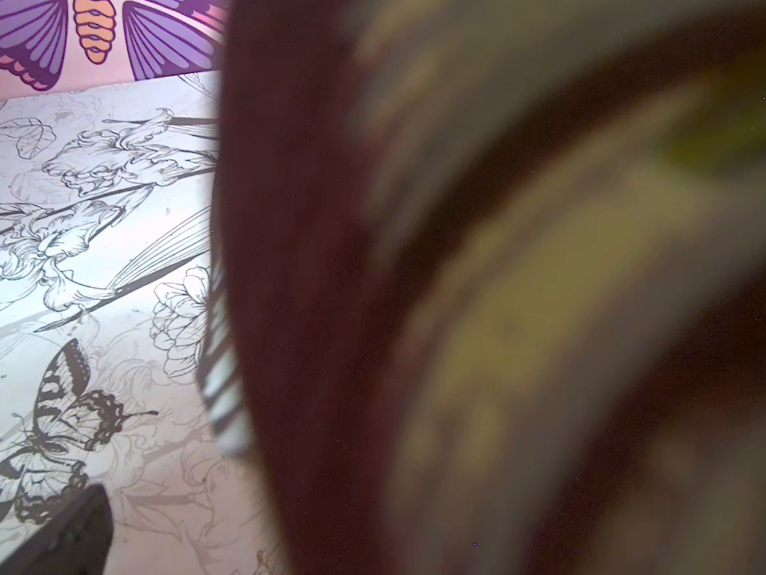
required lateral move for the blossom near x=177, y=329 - Left
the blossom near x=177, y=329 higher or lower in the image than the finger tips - Higher
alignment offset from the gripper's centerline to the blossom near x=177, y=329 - Left by 7.7 centimeters; down by 4.2 centimeters
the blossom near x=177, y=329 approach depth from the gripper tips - 12.2 centimeters
